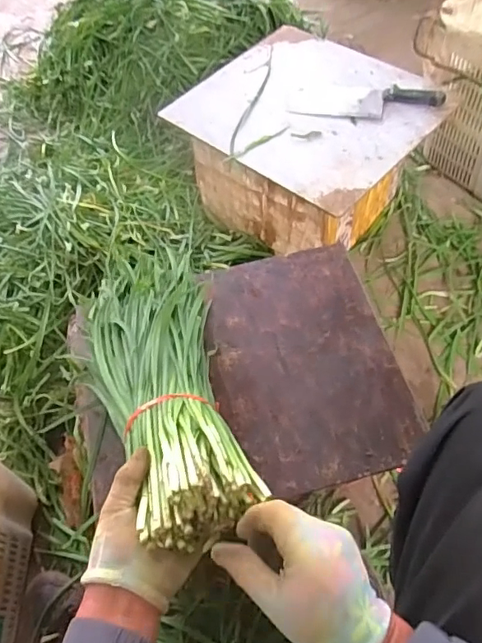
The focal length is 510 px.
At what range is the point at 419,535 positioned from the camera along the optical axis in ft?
1.607

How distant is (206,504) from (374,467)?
11.47 inches

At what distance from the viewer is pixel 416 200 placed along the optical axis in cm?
119.3

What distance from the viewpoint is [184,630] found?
2.435ft

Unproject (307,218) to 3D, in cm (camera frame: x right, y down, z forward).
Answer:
(12.7, -19.8, 97.4)

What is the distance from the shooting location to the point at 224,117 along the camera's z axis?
1.008 metres

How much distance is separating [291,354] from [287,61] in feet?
2.215

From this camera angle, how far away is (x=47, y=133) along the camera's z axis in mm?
1474

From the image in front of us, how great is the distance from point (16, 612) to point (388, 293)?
2.934 ft

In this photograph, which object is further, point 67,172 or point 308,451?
point 67,172

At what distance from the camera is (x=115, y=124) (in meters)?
1.382

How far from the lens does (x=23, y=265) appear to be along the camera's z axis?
1.074m

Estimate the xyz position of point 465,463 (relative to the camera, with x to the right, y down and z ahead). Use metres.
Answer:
(0.207, 0.131, 0.470)

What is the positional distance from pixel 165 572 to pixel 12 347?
67.6 centimetres

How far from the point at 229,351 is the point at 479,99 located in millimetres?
721

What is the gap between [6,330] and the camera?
3.239 ft

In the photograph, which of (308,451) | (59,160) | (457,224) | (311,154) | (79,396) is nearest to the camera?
(308,451)

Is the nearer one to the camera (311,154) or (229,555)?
(229,555)

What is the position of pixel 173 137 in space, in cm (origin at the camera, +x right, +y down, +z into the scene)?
(-17.6, -47.8, 132.3)

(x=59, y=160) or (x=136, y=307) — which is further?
(x=59, y=160)

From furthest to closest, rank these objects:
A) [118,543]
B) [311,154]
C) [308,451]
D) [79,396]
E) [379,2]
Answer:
1. [379,2]
2. [311,154]
3. [79,396]
4. [308,451]
5. [118,543]

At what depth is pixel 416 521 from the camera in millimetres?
498

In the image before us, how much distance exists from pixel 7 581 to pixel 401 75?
3.769 feet
